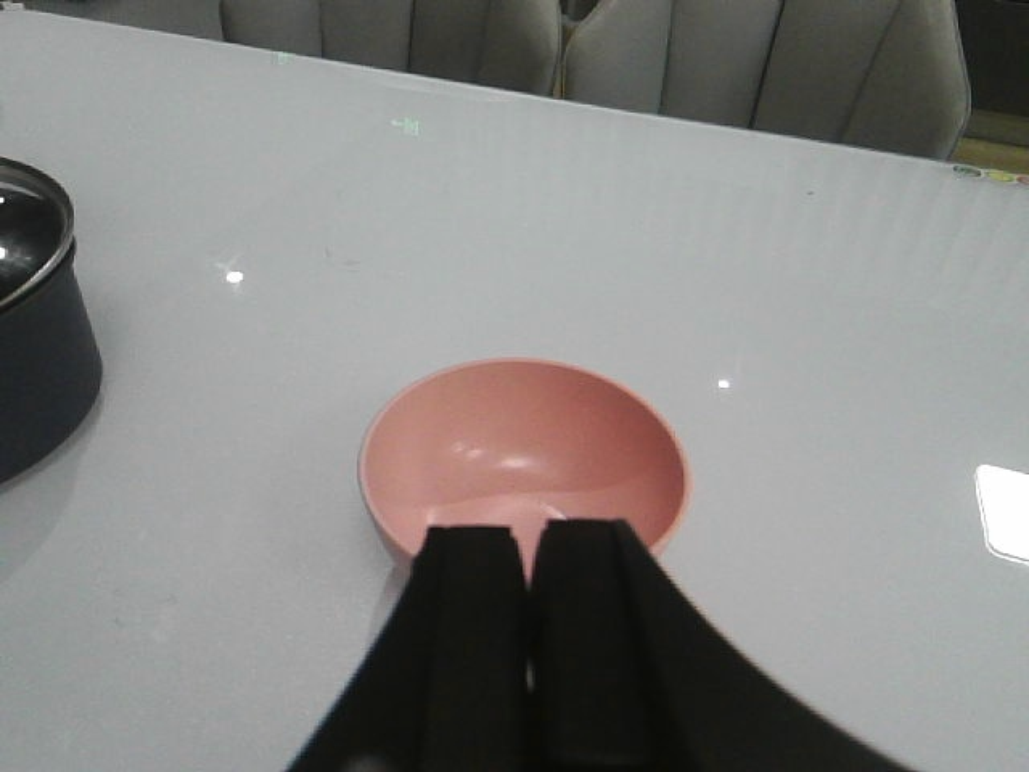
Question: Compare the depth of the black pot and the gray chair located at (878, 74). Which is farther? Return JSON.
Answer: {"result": "gray chair"}

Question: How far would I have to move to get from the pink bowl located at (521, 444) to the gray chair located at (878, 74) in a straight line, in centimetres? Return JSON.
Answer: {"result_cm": 80.8}

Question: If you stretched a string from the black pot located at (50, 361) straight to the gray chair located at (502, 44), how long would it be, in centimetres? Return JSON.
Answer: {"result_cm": 83.5}

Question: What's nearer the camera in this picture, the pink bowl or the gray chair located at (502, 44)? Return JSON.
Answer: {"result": "pink bowl"}

